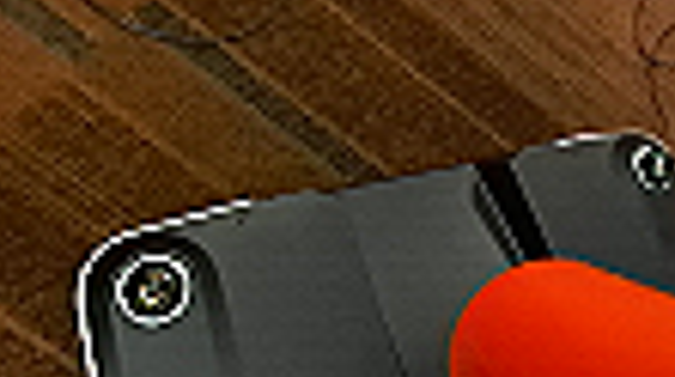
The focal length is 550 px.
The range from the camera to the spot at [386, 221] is 514 mm.
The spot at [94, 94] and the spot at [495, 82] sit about 637 mm from each other.
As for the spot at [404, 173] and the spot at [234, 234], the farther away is the spot at [404, 173].
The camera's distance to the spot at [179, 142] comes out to 781 mm.
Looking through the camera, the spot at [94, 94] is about 772 mm away.
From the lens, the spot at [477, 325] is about 179 mm away.
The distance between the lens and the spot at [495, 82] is 964 mm.
